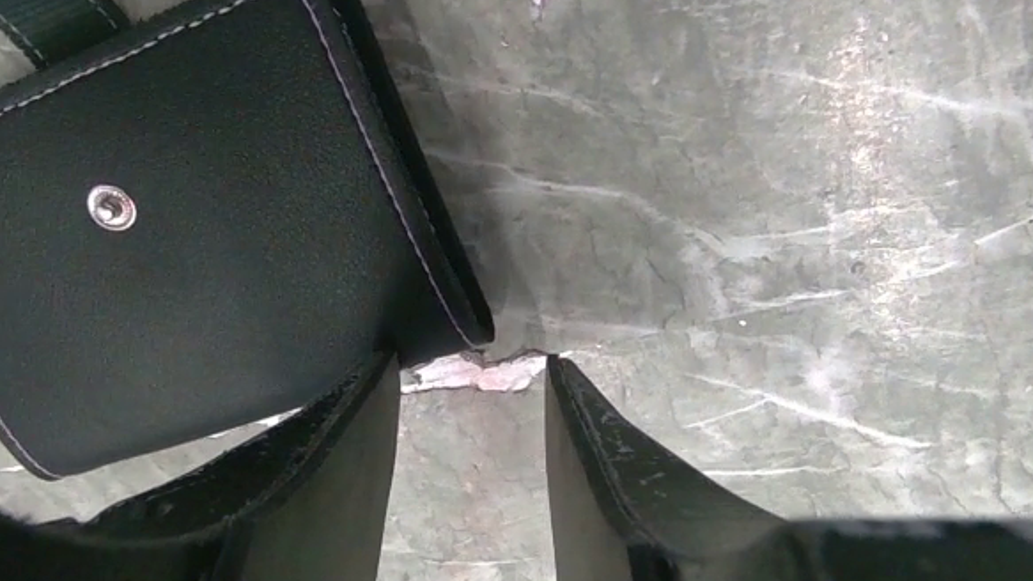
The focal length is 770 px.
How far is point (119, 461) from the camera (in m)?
0.181
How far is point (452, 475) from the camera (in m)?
0.176
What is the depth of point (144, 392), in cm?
15.4
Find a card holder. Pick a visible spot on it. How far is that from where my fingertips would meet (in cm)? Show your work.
Where the fingertips would meet: pixel (469, 372), depth: about 14.9 cm
Card holder: pixel (156, 234), depth: about 13.9 cm
Forward = object depth - fingertip depth = 13.9 - 14.9 = -1.0 cm
Right of the fingertips: about -5.7 cm
Down from the fingertips: about -2.6 cm
Distance = sqrt(forward^2 + right^2 + down^2) = sqrt((-1.0)^2 + (-5.7)^2 + (-2.6)^2) = 6.3 cm
